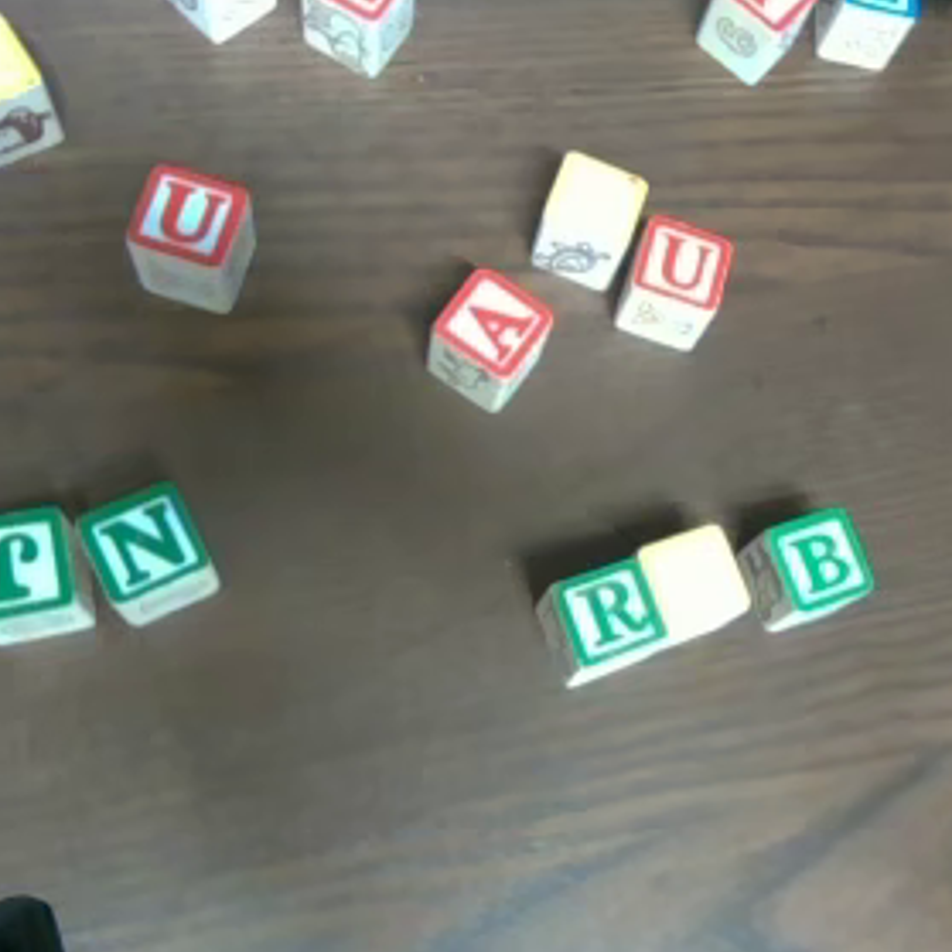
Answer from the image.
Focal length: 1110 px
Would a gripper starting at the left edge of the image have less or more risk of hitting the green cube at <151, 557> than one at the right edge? More.
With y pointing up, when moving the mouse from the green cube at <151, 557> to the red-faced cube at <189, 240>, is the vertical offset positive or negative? Positive.
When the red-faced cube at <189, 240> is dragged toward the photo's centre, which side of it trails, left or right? Left.
